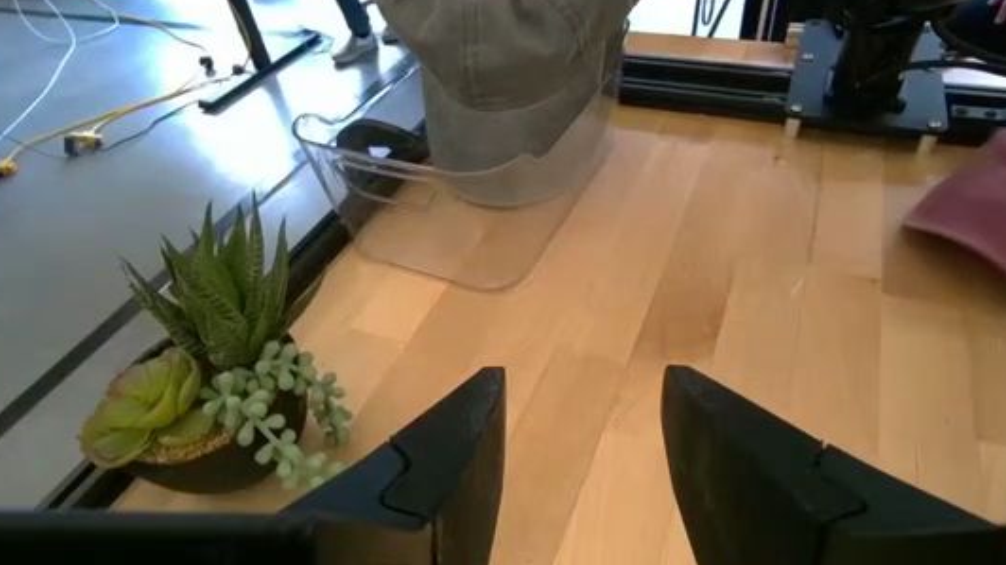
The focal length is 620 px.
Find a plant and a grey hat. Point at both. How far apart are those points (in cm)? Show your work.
Plant: pixel (142, 414), depth ≈ 28.8 cm
Grey hat: pixel (507, 12), depth ≈ 43.3 cm
Offset in the image plane ≈ 30.8 cm
Depth offset = 43.3 - 28.8 = 14.5 cm
Straight-line distance = √(offset in the image plane² + depth offset²) = √(30.8² + 14.5²) = 34.0 cm
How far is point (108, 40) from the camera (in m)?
3.29
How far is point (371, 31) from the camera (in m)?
3.04
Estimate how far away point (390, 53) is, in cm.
289.4
